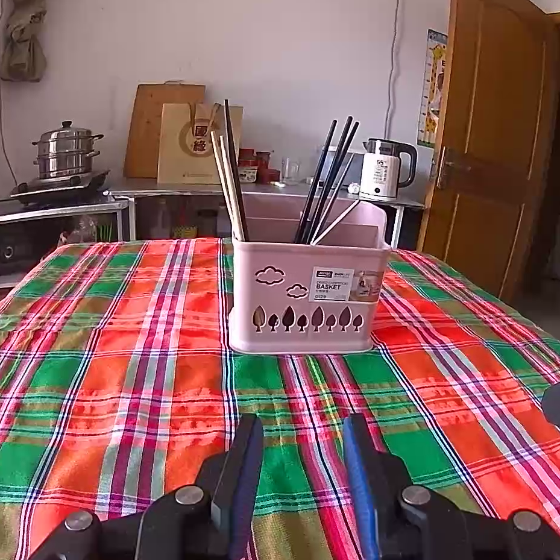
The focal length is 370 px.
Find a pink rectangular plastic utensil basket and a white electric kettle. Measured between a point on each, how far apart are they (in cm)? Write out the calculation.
Pink rectangular plastic utensil basket: pixel (308, 299), depth ≈ 34.3 cm
White electric kettle: pixel (385, 169), depth ≈ 127.5 cm
Gap in the image plane ≈ 64.1 cm
Depth gap = 127.5 - 34.3 = 93.2 cm
Total distance = √(gap in the image plane² + depth gap²) = √(64.1² + 93.2²) = 113.1 cm
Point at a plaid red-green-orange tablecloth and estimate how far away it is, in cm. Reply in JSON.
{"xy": [82, 388], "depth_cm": 27.1}
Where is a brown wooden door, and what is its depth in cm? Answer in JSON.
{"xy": [491, 129], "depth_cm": 131.6}
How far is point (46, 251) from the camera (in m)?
1.154
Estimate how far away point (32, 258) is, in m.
1.143
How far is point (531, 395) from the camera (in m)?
0.331
